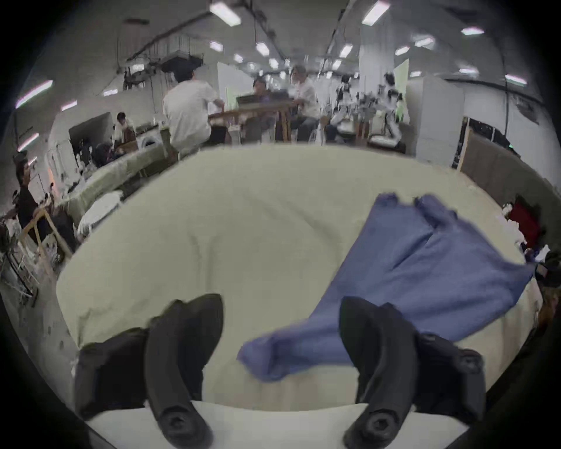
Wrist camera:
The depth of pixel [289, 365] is 14.5 cm.
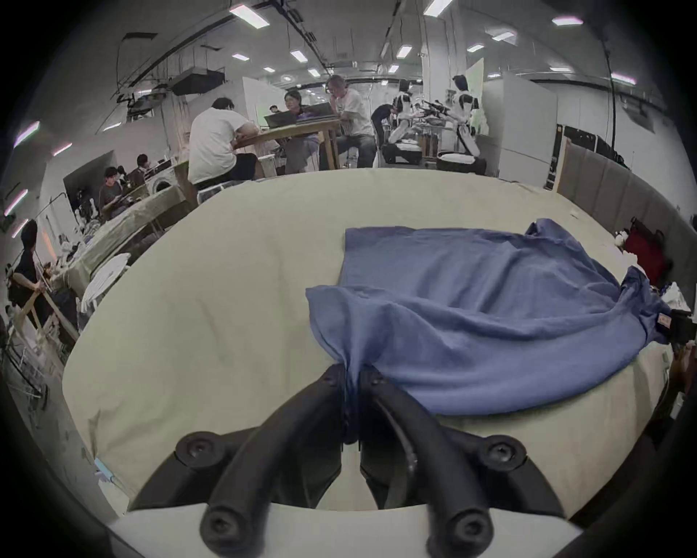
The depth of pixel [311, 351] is 21.9 cm.
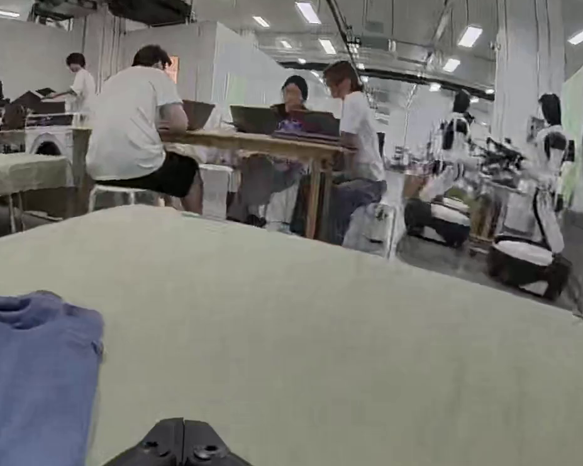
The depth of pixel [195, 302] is 55.5 cm.
